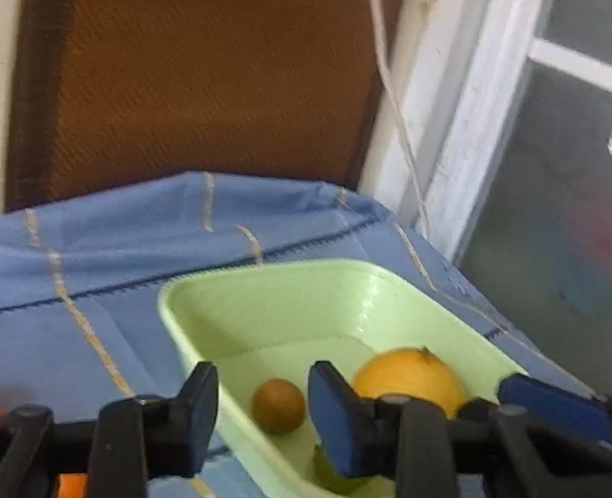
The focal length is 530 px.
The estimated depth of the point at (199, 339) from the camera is 29.8 cm.
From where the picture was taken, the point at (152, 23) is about 34.7 cm away.
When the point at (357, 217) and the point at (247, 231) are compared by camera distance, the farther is the point at (357, 217).
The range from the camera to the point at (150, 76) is 37.1 cm.
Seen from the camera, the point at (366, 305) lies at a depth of 37.3 cm.
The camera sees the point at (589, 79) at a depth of 44.3 cm.
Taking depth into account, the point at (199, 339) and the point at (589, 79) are 42.5 cm apart.
